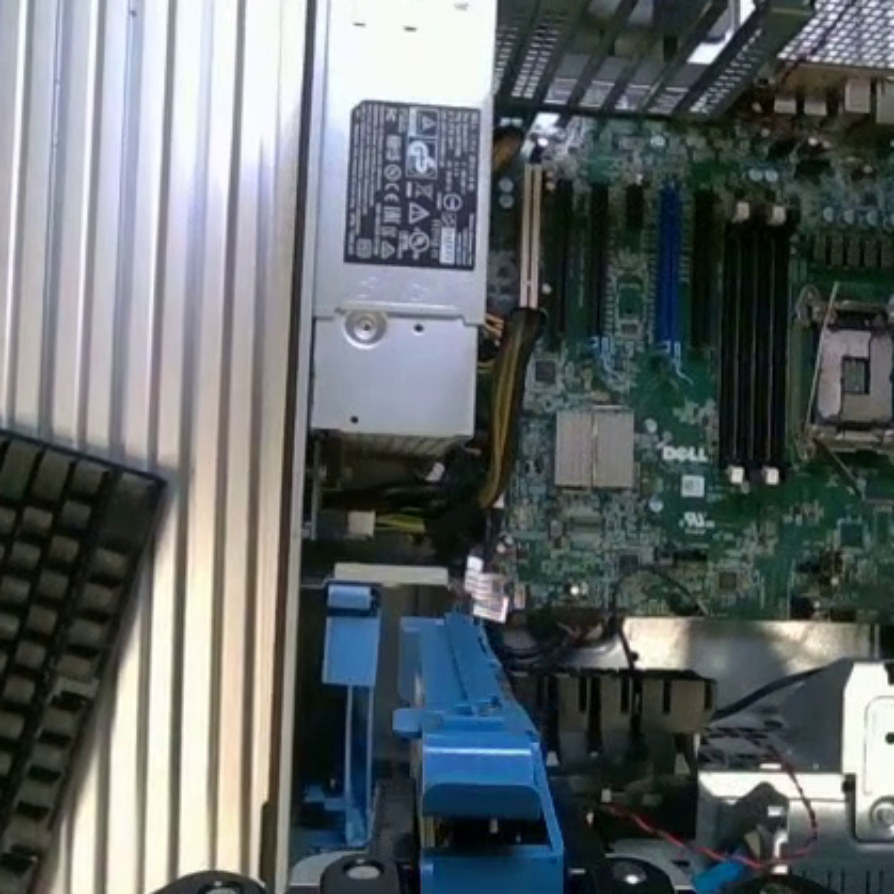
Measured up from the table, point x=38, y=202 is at 0.0 inches.
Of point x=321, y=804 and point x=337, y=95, point x=337, y=95 is higher.
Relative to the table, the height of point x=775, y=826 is 4.0 inches.
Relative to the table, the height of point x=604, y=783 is 3.4 inches.
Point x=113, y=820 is 0.0 inches above the table.
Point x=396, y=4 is 6.5 inches above the table.
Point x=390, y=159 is 6.5 inches above the table.
